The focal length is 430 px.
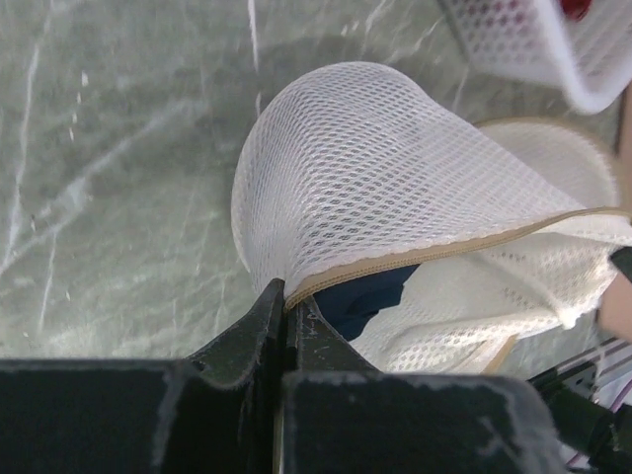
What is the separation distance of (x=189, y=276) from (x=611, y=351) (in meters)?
0.620

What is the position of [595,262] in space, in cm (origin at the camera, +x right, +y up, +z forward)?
(14.1, -1.3, 21.6)

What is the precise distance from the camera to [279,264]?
0.143 metres

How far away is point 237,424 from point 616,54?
38.3 cm

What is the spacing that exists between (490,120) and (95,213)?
11.71 inches

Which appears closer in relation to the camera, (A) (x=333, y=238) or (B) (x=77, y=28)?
(A) (x=333, y=238)

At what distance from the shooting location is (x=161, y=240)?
10.29 inches

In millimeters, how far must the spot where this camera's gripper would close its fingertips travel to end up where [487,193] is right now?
83

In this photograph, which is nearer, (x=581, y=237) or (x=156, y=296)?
(x=581, y=237)

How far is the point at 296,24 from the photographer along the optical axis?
28.2 cm

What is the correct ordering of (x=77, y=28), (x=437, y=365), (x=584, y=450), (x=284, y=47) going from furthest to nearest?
(x=584, y=450) → (x=284, y=47) → (x=77, y=28) → (x=437, y=365)

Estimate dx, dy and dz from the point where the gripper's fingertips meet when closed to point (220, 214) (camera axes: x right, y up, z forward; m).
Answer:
(-0.054, 0.033, 0.129)

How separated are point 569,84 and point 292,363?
284 mm

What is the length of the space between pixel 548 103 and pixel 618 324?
0.305 meters

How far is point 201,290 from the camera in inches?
11.05

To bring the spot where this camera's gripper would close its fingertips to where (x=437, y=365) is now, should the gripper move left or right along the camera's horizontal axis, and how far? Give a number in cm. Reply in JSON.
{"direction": "right", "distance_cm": 6.6}

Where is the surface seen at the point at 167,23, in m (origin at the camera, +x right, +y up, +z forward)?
(-0.085, 0.122, 0.241)

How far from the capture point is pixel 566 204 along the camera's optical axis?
18.0 centimetres

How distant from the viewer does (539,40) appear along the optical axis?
277mm

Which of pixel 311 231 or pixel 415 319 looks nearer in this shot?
pixel 311 231

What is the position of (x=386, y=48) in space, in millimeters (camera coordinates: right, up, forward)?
(53, 142, 322)

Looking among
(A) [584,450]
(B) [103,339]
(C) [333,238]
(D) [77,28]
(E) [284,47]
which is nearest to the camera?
(C) [333,238]

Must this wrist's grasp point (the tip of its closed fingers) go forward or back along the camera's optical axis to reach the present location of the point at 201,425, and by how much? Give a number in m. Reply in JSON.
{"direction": "back", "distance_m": 0.108}

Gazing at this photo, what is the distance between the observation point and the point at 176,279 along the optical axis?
0.886 feet

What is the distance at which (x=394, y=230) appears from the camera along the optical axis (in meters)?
0.138

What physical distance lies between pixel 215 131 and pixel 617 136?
49.6 centimetres

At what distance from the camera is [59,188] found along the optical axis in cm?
22.8
